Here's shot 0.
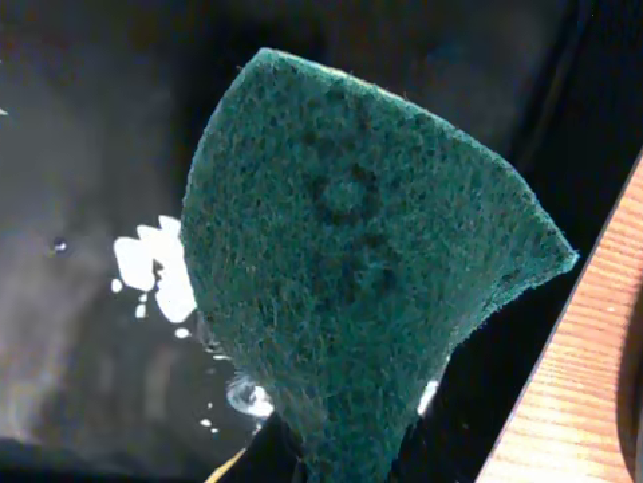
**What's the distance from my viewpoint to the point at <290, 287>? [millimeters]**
Around 67 mm.

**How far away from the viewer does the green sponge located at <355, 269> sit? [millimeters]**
Around 65 mm.

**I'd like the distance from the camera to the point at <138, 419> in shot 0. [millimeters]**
Around 152 mm.

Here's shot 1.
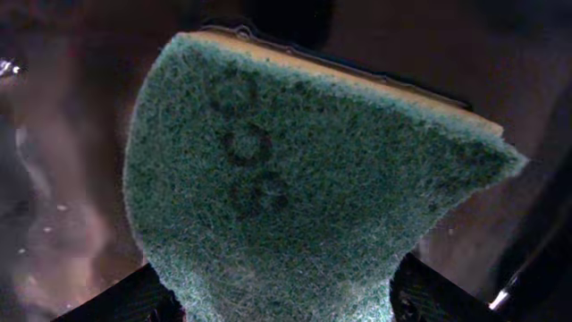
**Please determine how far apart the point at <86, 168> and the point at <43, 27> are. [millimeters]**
Around 37 mm.

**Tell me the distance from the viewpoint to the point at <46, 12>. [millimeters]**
Around 66 mm.

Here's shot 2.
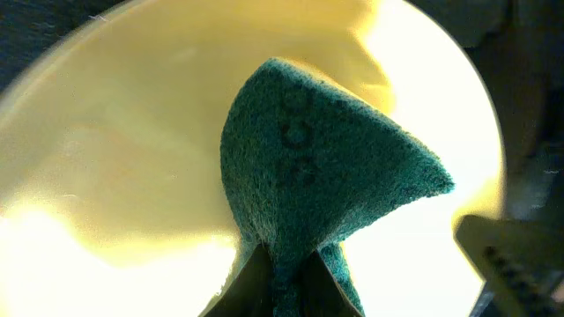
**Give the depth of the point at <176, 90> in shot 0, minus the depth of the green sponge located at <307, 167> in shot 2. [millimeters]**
35 mm.

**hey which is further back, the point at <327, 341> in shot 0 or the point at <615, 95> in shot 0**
The point at <615, 95> in shot 0.

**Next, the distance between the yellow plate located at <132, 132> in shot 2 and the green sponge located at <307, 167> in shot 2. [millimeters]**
Around 53 mm.

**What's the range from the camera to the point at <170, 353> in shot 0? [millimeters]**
Around 144 mm.

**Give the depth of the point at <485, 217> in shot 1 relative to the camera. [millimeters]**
Around 100 mm.

